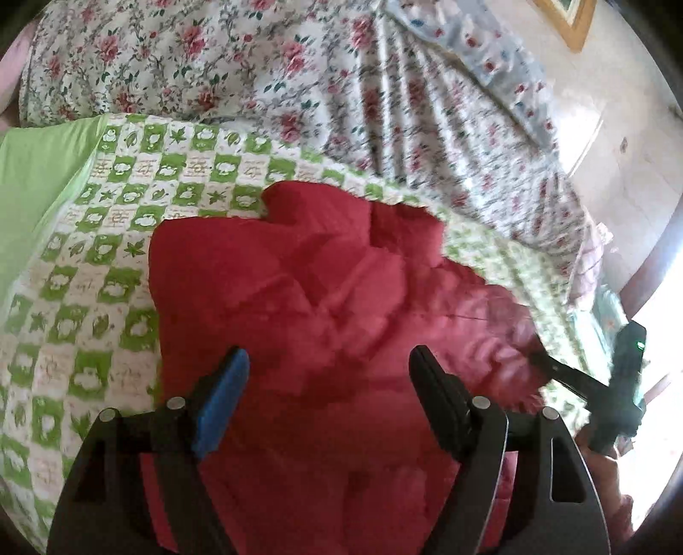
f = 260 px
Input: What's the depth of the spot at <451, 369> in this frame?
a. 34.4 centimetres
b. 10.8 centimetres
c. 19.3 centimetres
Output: c
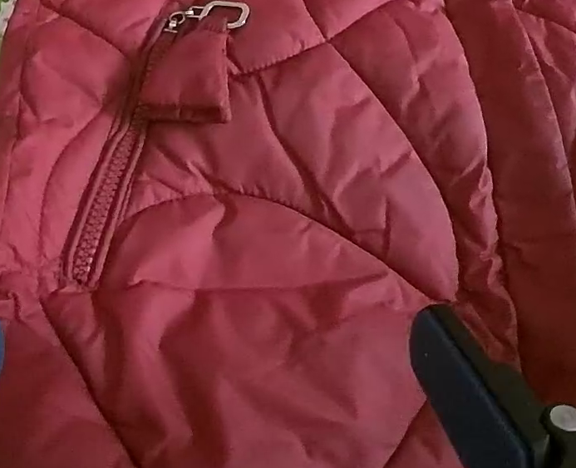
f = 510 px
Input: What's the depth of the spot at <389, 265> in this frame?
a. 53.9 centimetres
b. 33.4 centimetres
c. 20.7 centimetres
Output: c
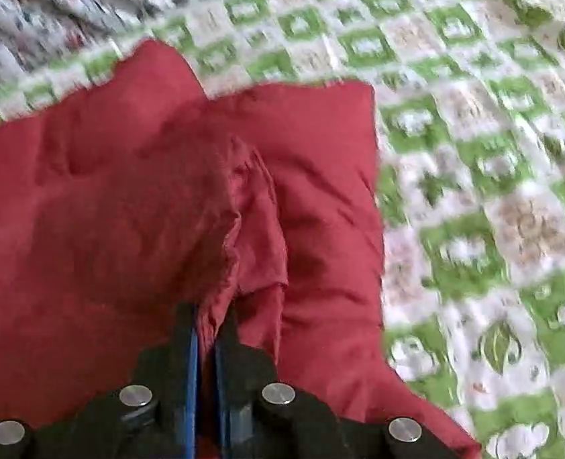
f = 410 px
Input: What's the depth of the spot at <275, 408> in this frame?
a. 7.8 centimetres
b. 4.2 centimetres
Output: a
